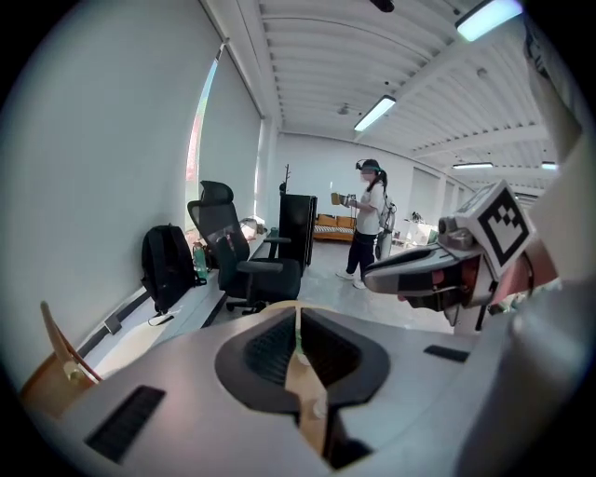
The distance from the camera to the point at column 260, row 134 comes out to 2.42 m.
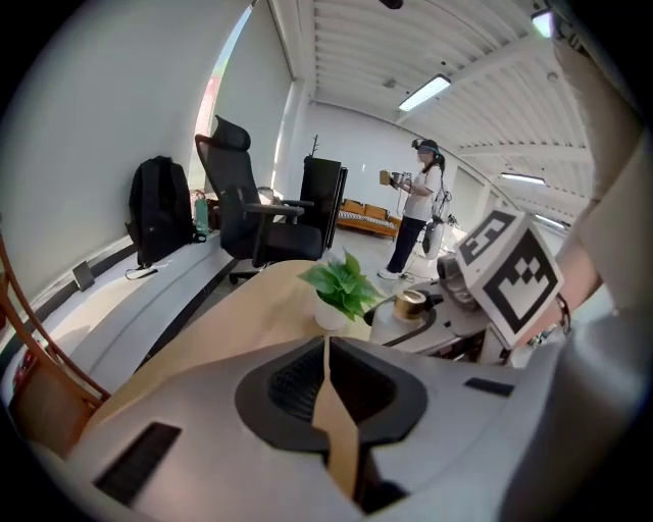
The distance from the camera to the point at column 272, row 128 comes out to 1.78 m.
